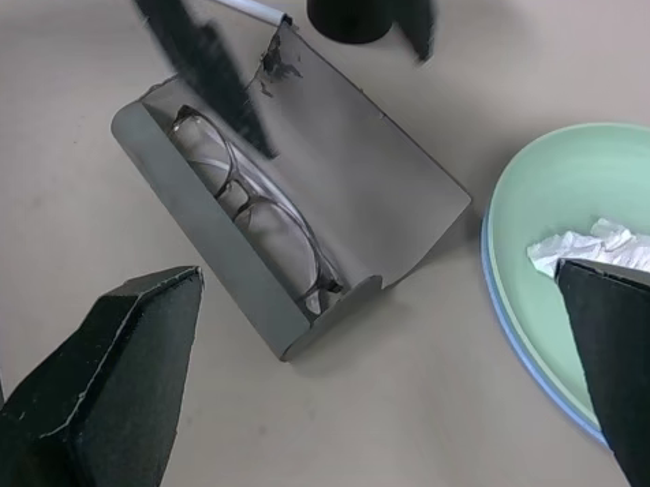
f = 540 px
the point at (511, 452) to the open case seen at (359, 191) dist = 147 millimeters
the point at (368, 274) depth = 264 millimeters
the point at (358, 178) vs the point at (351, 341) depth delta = 40 millimeters
